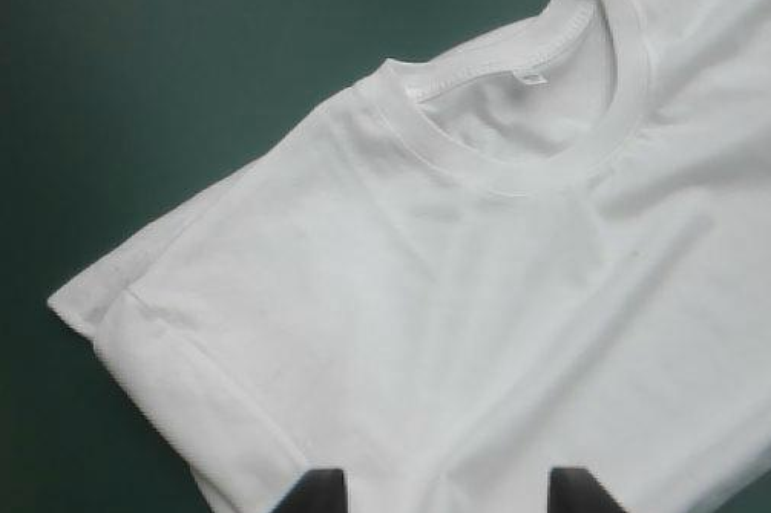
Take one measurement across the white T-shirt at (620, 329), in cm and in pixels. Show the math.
Real size ≈ 30.0 cm
Edge pixels: (429, 62), (735, 489)
Apparent size = √((735 − 429)² + (489 − 62)²) = 525 px
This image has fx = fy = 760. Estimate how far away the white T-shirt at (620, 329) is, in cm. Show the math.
Distance = focal length × real size ÷ apparent size = 760 × 30.0 ÷ 525 = 43.4 cm
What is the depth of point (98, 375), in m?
0.383
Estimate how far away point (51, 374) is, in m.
0.382
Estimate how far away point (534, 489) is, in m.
0.373
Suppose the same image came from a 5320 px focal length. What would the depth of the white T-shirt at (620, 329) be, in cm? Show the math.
Distance = focal length × real size ÷ apparent size = 5320 × 30.0 ÷ 525 = 304.0 cm
